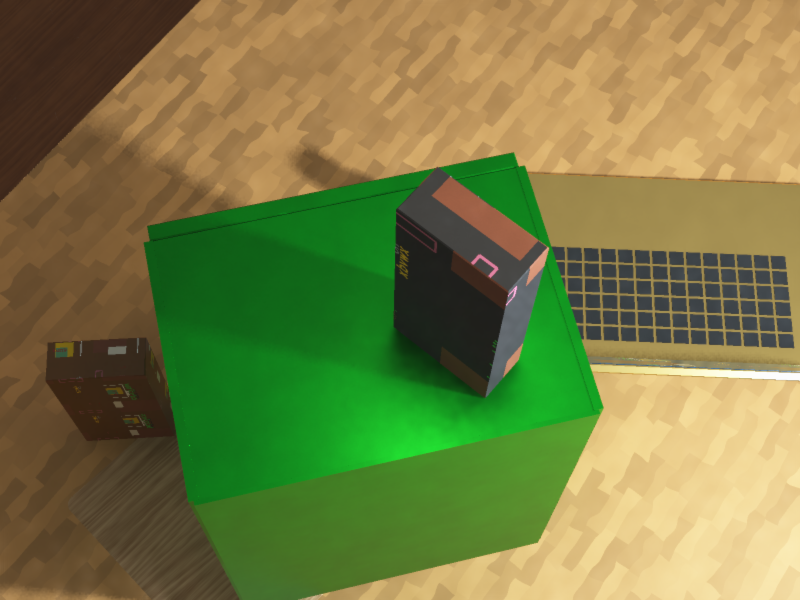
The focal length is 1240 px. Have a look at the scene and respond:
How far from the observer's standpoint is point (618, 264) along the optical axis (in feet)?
4.525

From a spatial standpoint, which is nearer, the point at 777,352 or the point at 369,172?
the point at 777,352

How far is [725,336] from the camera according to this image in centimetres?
134.5

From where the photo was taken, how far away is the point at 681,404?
4.345 ft

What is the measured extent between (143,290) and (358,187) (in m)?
0.475

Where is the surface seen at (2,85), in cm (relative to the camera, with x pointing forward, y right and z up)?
(236.9, -76.1, 41.1)

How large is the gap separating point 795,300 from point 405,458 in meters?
0.654

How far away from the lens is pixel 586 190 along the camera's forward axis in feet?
4.652

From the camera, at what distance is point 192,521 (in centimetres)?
126.4

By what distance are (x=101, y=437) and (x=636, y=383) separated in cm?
57.0

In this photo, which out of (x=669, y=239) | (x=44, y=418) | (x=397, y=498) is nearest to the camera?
(x=397, y=498)

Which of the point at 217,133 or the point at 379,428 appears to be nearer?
the point at 379,428

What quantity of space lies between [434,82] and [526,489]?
24.22 inches

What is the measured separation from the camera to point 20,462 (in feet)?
4.224

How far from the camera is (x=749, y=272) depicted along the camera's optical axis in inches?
54.18

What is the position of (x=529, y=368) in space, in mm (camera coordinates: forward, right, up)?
(914, 96, -51)

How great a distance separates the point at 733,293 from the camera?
136.5 cm
